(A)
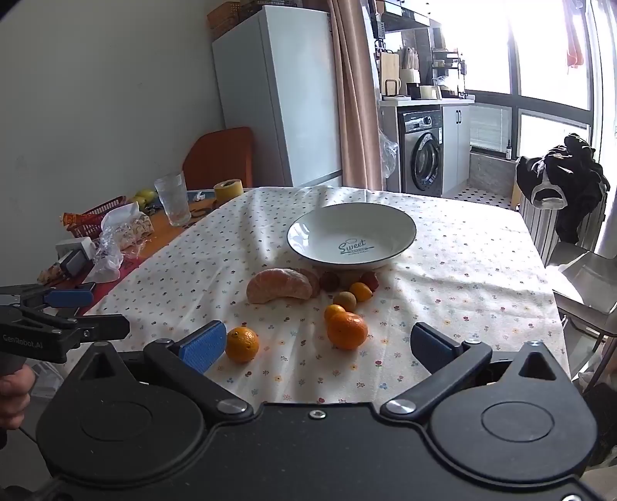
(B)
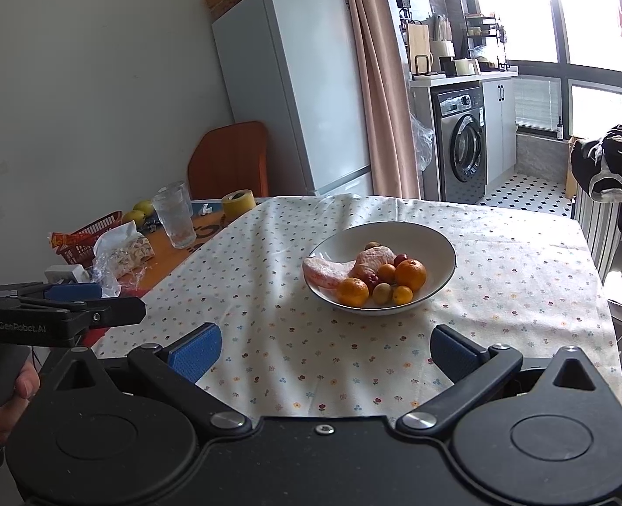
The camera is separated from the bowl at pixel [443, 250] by 0.43m.
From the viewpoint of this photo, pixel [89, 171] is 1.15m away.
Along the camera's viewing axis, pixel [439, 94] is 1.54m out.
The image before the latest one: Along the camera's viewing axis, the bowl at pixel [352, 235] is 0.50m out.
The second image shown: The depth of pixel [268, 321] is 0.42m.
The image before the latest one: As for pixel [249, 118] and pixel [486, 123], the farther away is pixel [486, 123].
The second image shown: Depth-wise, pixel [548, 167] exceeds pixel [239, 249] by 1.51m.
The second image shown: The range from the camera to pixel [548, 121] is 2.05m.
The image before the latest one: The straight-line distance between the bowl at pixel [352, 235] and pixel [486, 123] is 2.74m.
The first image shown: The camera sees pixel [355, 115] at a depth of 1.30m.
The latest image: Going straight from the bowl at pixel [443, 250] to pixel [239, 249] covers 0.38m.
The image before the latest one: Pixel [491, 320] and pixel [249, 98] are 1.33m apart.
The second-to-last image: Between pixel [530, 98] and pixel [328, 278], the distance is 2.79m.
